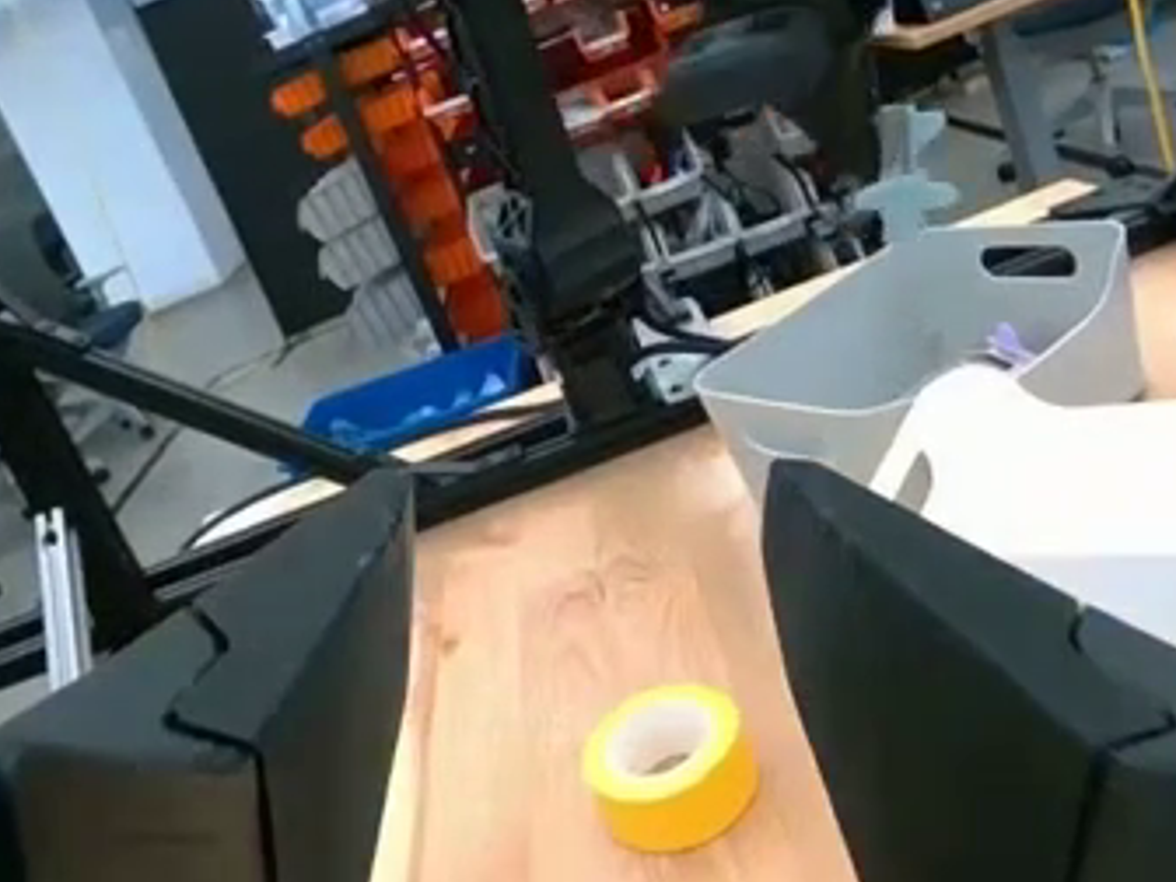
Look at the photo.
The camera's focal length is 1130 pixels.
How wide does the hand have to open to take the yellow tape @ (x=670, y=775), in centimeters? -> 5.9 centimeters.
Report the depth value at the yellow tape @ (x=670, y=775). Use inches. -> 15.9 inches.
